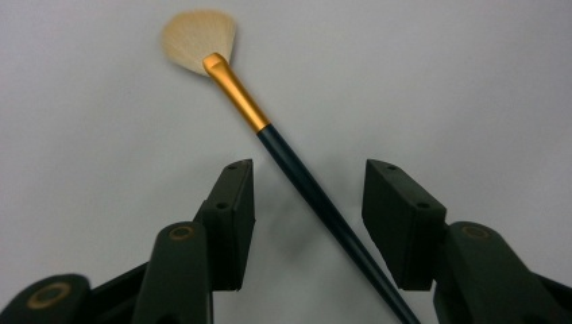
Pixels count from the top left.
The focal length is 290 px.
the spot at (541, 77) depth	0.121 m
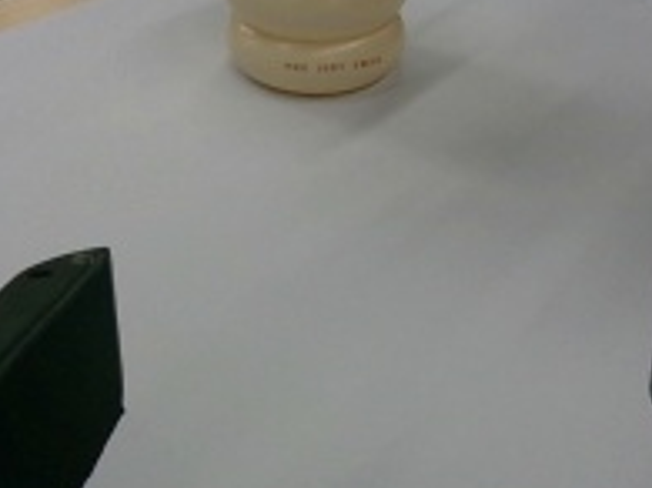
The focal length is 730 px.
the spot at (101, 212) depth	0.326 m
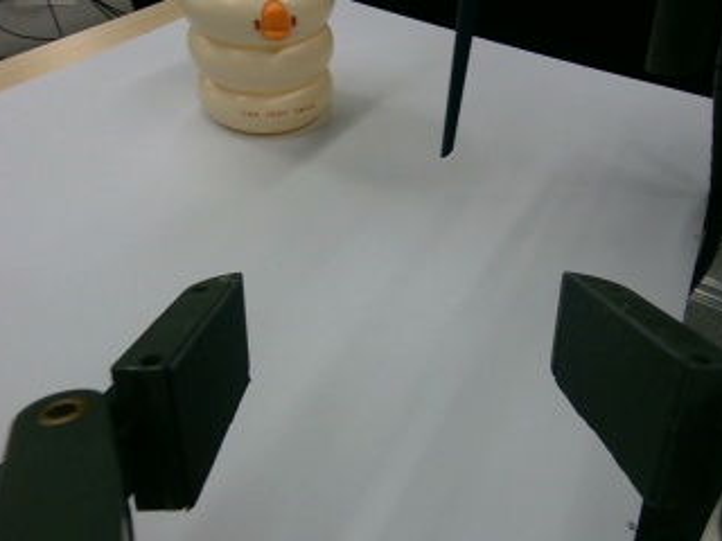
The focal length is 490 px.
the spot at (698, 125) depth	0.414 m
